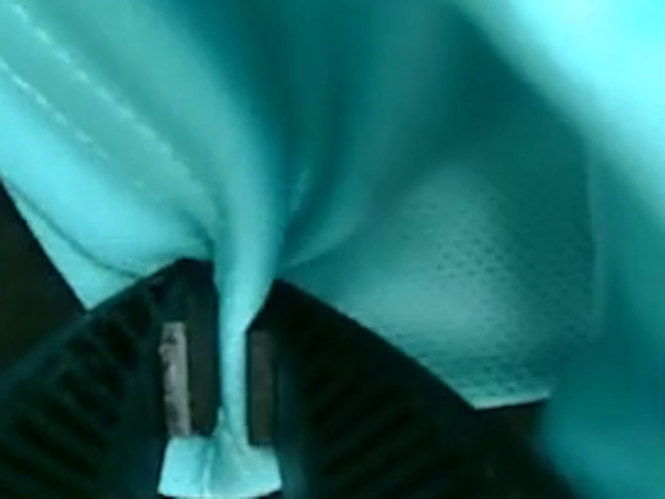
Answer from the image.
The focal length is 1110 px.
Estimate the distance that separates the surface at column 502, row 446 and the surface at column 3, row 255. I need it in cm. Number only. 6.4
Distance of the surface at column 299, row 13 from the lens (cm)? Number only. 11.5
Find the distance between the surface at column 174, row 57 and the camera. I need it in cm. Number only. 11.3
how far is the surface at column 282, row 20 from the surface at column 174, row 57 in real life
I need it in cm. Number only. 1.2
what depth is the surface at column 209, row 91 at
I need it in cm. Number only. 11.4
